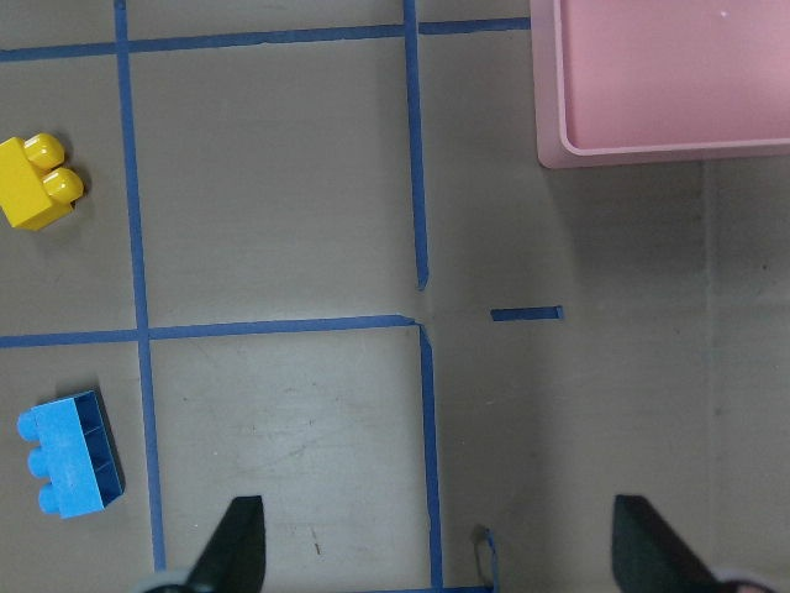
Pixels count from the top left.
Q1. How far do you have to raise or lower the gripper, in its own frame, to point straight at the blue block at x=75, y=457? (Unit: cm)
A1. down 10.4

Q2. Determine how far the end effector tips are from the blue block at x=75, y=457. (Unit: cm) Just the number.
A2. 41.3

